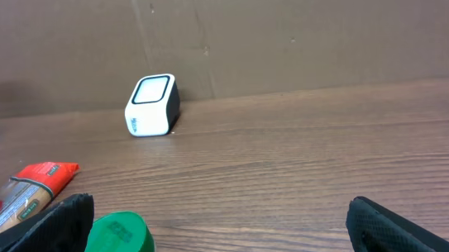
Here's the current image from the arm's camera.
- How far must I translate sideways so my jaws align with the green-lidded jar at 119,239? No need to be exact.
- That's 83 mm left.
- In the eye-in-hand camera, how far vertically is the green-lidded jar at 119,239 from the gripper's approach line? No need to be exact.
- Roughly 114 mm down.
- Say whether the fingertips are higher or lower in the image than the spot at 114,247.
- In the image, the fingertips appear higher than the spot at 114,247.
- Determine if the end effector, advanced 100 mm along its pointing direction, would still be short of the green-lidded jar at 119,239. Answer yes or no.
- No
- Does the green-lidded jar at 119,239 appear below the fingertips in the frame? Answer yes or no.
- Yes.
